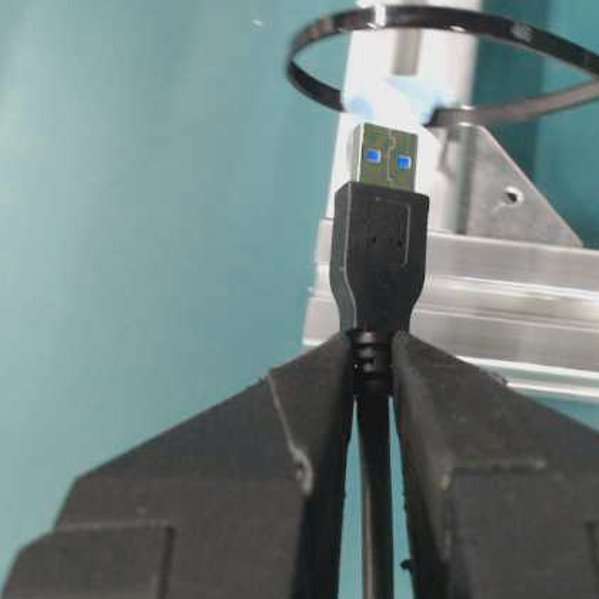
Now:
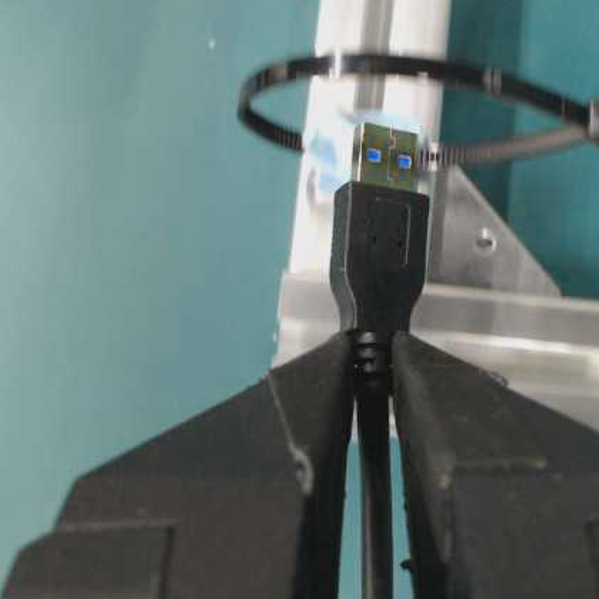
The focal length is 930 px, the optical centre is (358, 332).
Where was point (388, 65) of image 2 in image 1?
[424, 18]
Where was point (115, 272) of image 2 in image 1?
[161, 226]
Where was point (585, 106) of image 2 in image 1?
out of view
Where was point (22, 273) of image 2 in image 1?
[75, 227]
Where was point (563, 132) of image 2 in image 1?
[585, 88]
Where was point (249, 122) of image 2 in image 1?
[294, 78]
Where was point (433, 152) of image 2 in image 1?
[464, 109]
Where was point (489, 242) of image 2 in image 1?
[515, 196]
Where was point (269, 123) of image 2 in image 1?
[313, 79]
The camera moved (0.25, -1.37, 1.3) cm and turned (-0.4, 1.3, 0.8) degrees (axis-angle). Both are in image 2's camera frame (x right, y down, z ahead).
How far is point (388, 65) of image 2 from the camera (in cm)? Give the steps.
Match in image 1: (424, 18)
Lens distortion: small
With the camera's turn undone = (424, 18) rotated by (0.4, -1.3, -0.8) degrees = (399, 10)
Disparity in y = 10 − 65 = -55 px
Pixels from centre = 10 − 332 = -322 px
Depth = (focal length × move down − pixels from centre × move ahead) ÷ disparity = (930 × (-1.37) − (-322) × 1.3) ÷ (-55) = (-1274.1 − (-418.6)) ÷ (-55) = -855.5 ÷ (-55) = 15.6 cm
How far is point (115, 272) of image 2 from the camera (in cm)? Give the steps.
Match in image 1: (161, 226)
Lens distortion: small
With the camera's turn undone = (161, 226) rotated by (0.4, -1.3, -0.8) degrees = (137, 222)
Disparity in y = 222 − 272 = -50 px
Pixels from centre = 222 − 332 = -110 px
Depth = (focal length × move down − pixels from centre × move ahead) ÷ disparity = (930 × (-1.37) − (-110) × 1.3) ÷ (-50) = (-1274.1 − (-143)) ÷ (-50) = -1131.1 ÷ (-50) = 22.6 cm
